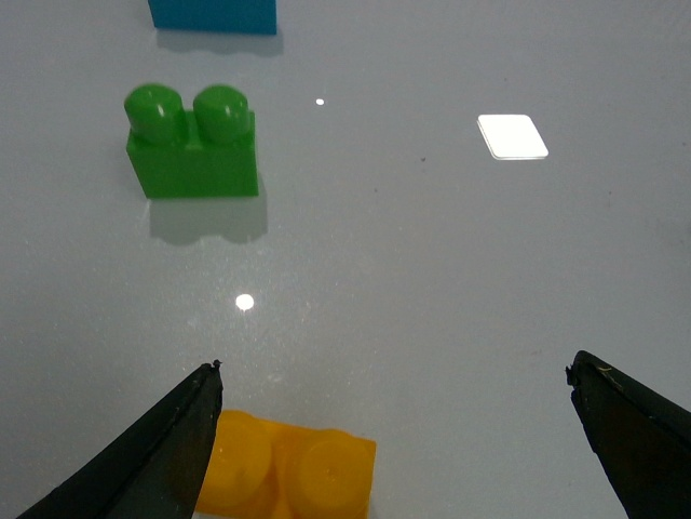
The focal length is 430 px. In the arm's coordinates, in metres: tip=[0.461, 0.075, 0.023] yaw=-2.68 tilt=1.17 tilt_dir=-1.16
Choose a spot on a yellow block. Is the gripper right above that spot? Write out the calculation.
Yellow block: pixel (286, 476)
Spot straight below the gripper: (332, 459)
Error right in the picture: about -0.020 m
Error up in the picture: about -0.017 m
Picture right, in the arm's axes = (cos(yaw), sin(yaw)) = (cos(-2.68), sin(-2.68)) = (-0.895, -0.445)
Picture up, in the arm's axes = (-sin(yaw), cos(yaw)) = (0.445, -0.895)
Move = error right * picture right + error up * picture up = -0.020 * (-0.895, -0.445) + (-0.017) * (0.445, -0.895) = (0.010, 0.024) m
New position = tip + move = (0.461, 0.075) + (0.010, 0.024) = (0.471, 0.099) m
Length of the move = sqrt(0.010^2 + 0.024^2) = 0.026 m
Lined up (within 0.02 m)? 0.026 >= 0.02, so no
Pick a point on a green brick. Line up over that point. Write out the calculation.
Green brick: pixel (192, 145)
Spot straight below the gripper: (332, 459)
Error right in the picture: about -0.081 m
Error up in the picture: about 0.135 m
Picture right, in the arm's axes = (cos(yaw), sin(yaw)) = (cos(-2.68), sin(-2.68)) = (-0.895, -0.445)
Picture up, in the arm's axes = (-sin(yaw), cos(yaw)) = (0.445, -0.895)
Move = error right * picture right + error up * picture up = -0.081 * (-0.895, -0.445) + 0.135 * (0.445, -0.895) = (0.133, -0.085) m
New position = tip + move = (0.461, 0.075) + (0.133, -0.085) = (0.594, -0.010) m
Length of the move = sqrt(0.133^2 + (-0.085)^2) = 0.158 m
Lined up before moving (within 0.02 m)? 0.158 >= 0.02, so no
